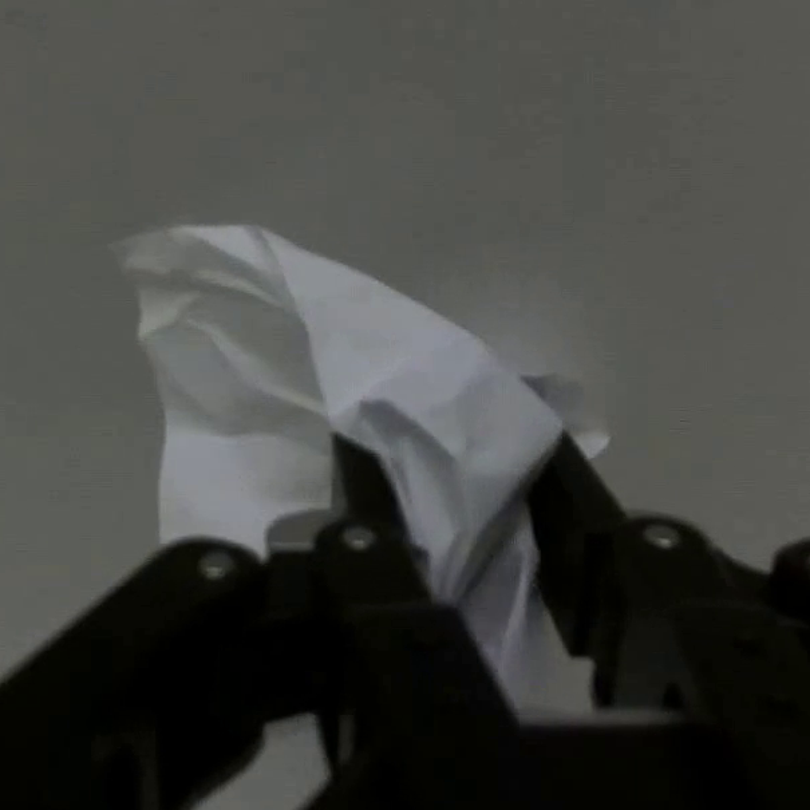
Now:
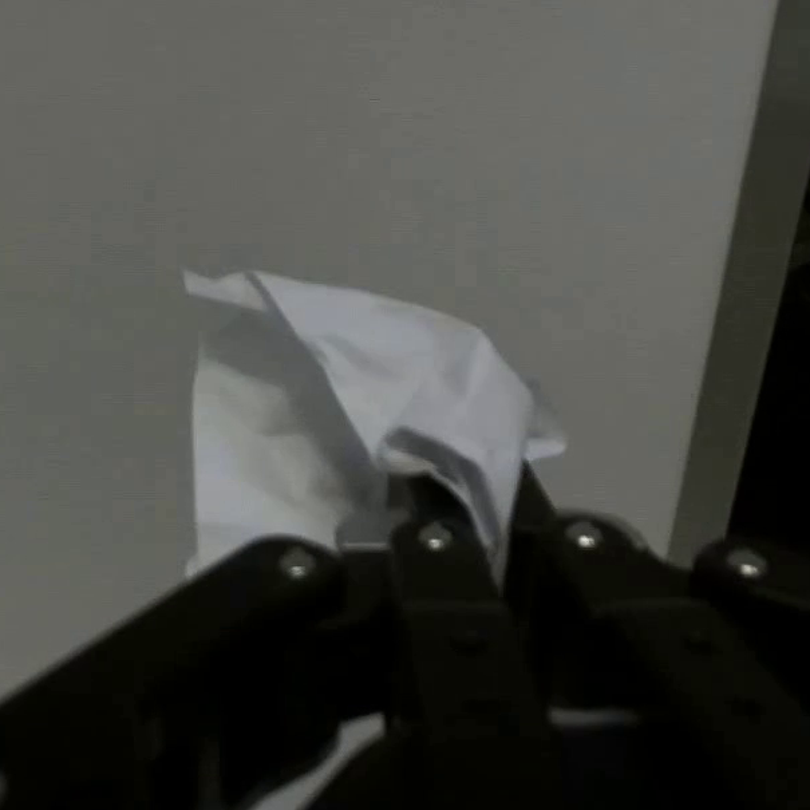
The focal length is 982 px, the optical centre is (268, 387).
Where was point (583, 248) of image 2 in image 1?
out of view
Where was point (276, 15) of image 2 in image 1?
out of view
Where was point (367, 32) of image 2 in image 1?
out of view
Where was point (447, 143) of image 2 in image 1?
out of view
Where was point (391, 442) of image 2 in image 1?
moved
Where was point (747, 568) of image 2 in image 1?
on the gripper
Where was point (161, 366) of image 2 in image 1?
out of view
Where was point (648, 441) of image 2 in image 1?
out of view
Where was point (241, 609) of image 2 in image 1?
on the gripper
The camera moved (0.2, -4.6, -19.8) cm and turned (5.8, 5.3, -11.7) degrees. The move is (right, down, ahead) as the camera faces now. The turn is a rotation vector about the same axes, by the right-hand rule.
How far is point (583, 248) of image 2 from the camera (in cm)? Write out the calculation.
Same point in image 1: out of view, so can't triangulate
Depth ≈ 30.6 cm
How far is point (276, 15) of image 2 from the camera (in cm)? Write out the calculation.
Same point in image 1: out of view, so can't triangulate
Depth ≈ 28.2 cm
